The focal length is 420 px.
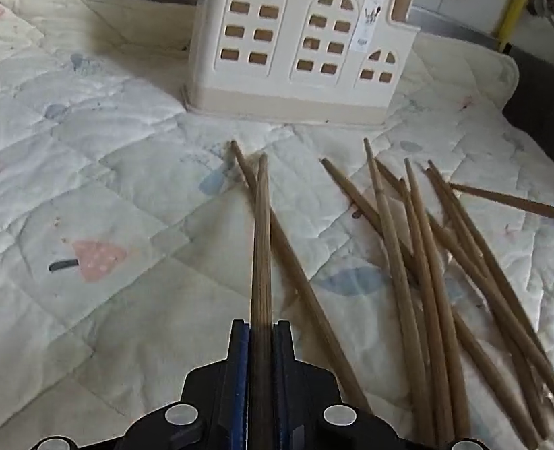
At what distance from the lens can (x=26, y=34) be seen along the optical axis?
1.172ft

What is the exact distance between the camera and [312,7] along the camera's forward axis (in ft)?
0.937

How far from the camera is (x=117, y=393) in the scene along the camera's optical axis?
0.140 m

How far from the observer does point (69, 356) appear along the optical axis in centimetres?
14.5

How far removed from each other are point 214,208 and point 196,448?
17.7 centimetres

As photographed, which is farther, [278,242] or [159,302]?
[278,242]

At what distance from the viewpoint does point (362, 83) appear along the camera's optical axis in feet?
1.144

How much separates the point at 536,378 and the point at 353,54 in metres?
0.278

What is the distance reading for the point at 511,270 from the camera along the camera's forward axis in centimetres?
26.0

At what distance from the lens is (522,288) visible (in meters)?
0.248

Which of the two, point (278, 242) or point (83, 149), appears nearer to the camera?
point (278, 242)

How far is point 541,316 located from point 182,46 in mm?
423

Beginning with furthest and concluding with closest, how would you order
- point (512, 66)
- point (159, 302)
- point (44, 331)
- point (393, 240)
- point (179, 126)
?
1. point (512, 66)
2. point (179, 126)
3. point (393, 240)
4. point (159, 302)
5. point (44, 331)

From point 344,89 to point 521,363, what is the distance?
0.260 m

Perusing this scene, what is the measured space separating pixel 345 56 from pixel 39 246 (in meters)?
0.272

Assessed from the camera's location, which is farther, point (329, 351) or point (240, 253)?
point (240, 253)

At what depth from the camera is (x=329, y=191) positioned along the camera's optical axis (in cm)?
27.8

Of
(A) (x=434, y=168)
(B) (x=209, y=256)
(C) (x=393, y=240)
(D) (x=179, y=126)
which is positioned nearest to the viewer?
(B) (x=209, y=256)

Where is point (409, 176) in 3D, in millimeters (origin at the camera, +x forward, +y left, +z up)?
(301, -100, 36)

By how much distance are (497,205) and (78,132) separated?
13.58 inches

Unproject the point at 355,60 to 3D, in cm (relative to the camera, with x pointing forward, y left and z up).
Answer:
(33.0, -6.7, 13.9)

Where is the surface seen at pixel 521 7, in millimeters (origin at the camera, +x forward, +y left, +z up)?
(492, -378, 333)

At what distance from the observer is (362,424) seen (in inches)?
2.82
